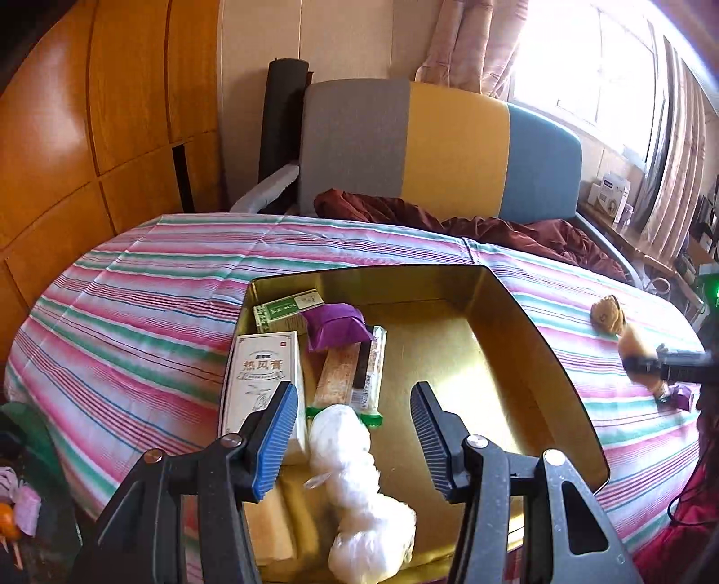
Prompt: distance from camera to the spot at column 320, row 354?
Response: Approx. 26.0 cm.

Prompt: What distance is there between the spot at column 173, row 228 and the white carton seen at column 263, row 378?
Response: Approx. 49.5 cm.

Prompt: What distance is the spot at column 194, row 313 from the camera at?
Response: Approx. 30.0 cm.

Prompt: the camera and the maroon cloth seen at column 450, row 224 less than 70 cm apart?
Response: Yes.

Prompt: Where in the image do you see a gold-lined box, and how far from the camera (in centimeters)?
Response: column 514, row 308, 25.0 cm

